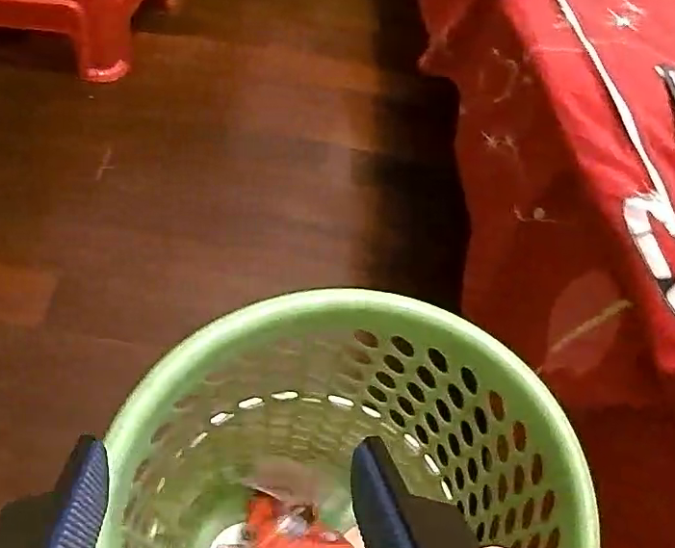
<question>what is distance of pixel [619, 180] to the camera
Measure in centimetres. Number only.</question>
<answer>38.0</answer>
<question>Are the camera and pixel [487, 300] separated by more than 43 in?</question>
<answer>No</answer>
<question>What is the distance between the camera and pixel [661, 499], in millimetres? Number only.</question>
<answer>283</answer>
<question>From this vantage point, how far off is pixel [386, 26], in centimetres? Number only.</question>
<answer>134.2</answer>
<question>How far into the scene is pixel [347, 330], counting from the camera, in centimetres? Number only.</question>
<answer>34.9</answer>
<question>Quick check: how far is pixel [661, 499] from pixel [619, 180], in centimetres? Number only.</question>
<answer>21.0</answer>
